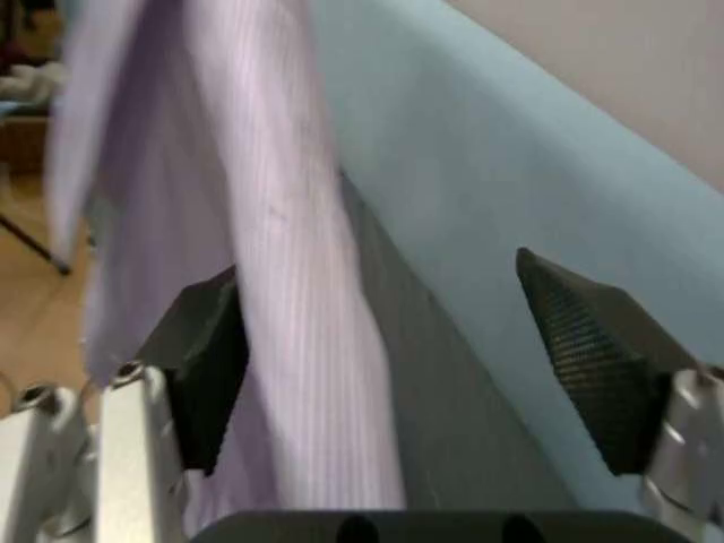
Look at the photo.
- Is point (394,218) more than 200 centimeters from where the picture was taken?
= No
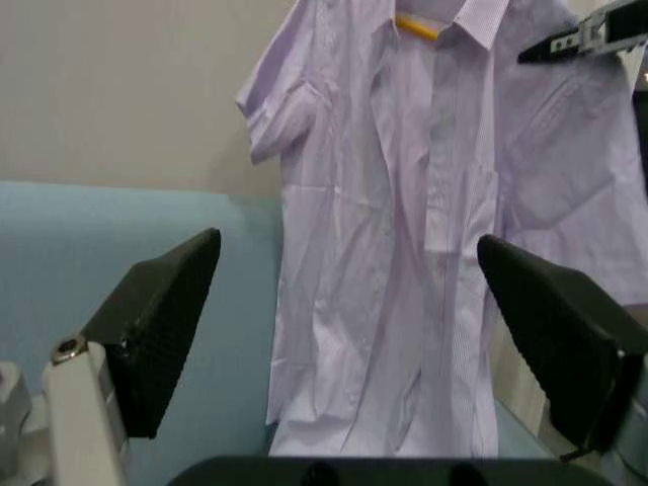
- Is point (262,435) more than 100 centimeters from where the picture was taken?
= No
